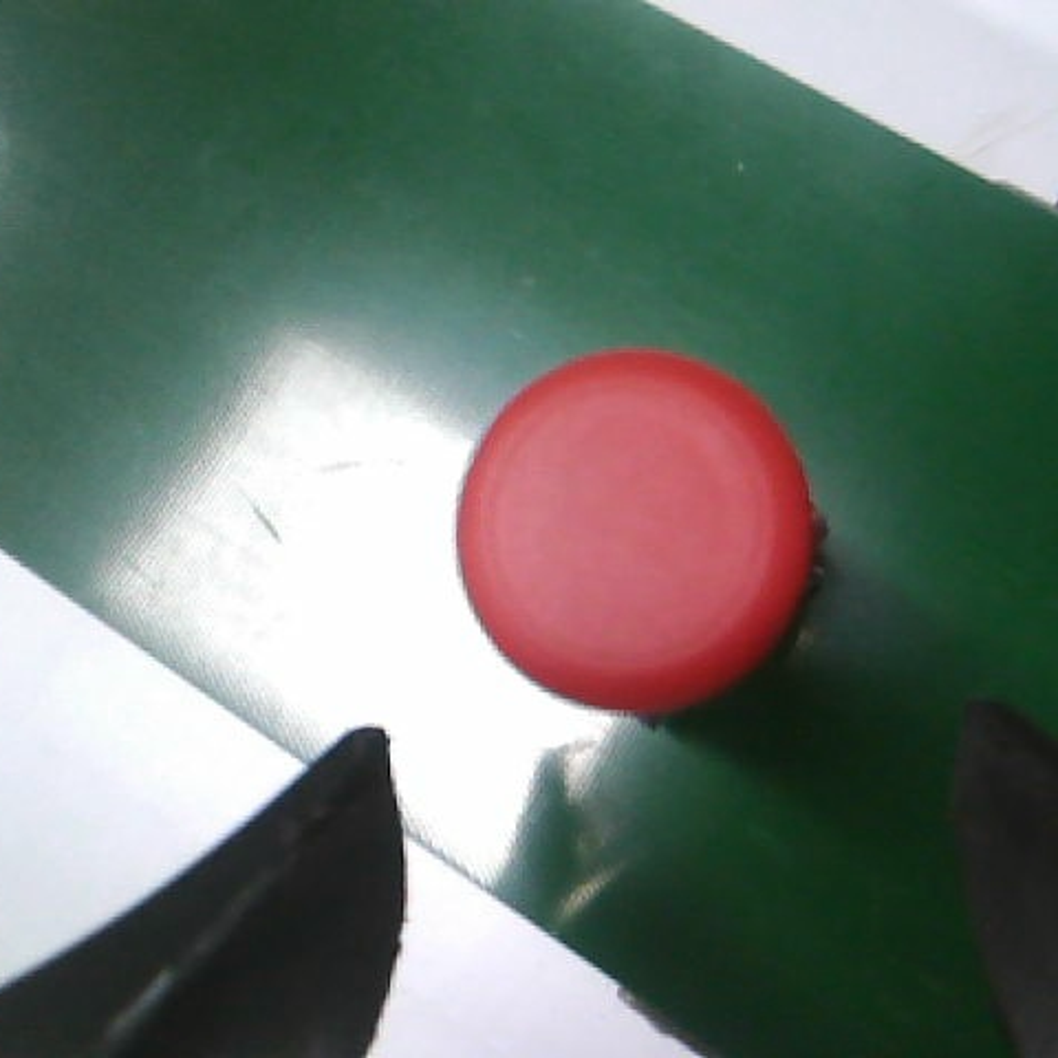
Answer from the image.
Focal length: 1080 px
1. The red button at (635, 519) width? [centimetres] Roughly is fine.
3
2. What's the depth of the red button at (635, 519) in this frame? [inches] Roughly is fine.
4
